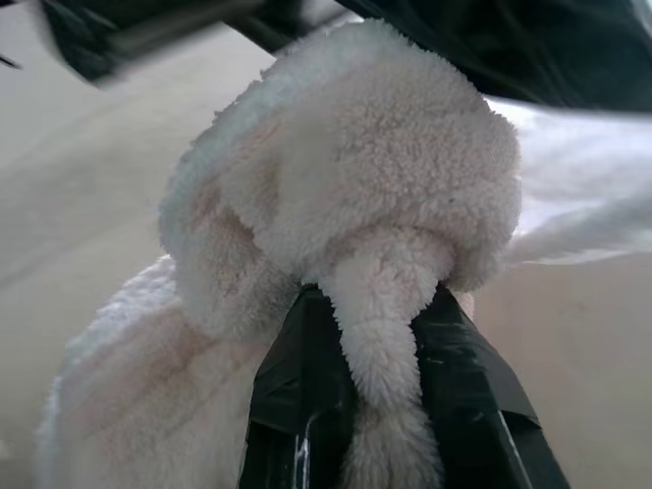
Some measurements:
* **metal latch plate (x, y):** no metal latch plate in view
* **towel pixel:** <351, 183>
